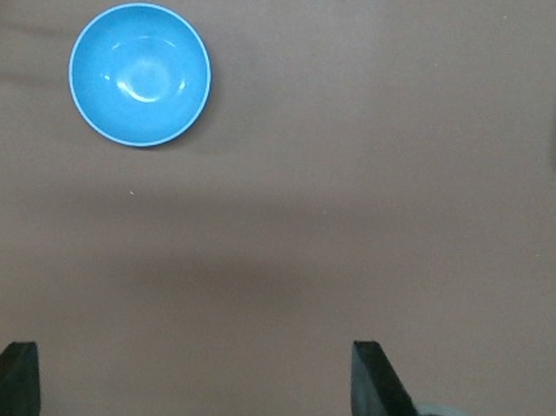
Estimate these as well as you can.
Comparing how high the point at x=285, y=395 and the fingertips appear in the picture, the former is lower.
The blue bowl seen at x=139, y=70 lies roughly 412 millimeters from the fingertips.
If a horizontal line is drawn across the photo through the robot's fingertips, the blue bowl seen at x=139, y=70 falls above it.
